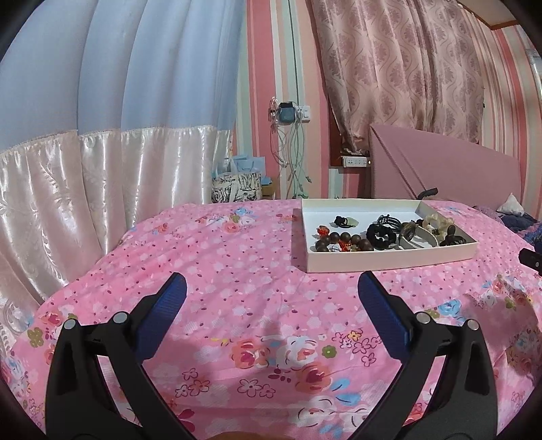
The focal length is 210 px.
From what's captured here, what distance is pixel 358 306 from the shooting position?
206 millimetres

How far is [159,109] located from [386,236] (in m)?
0.612

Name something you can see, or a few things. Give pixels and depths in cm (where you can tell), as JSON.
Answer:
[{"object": "shallow white tray", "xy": [390, 262], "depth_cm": 25.8}, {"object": "pink floral bedspread", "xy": [237, 270], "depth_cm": 28.5}, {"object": "patterned bag", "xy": [237, 191], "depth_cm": 80.9}, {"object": "brown bead bracelet", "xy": [341, 240]}, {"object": "black scrunchie", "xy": [381, 234], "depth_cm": 35.2}]

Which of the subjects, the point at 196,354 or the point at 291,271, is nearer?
the point at 196,354

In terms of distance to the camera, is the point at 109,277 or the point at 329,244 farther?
the point at 329,244

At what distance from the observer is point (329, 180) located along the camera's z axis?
3.879ft

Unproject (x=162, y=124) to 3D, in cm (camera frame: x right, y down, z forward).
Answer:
(-29.5, -24.9, 47.4)

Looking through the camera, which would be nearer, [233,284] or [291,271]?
[233,284]

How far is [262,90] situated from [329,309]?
45.62 inches

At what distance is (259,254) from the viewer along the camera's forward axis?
0.327m

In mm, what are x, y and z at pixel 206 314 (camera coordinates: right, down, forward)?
(-70, 109, 203)

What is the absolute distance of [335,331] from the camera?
17.9cm

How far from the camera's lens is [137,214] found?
1.498 ft

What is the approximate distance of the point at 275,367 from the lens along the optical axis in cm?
14.3

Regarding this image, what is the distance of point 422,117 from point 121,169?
1.516 meters

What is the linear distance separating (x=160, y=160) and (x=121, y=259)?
1.043ft

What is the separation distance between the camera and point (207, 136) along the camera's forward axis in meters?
0.622

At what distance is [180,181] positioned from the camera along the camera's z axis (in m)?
0.610
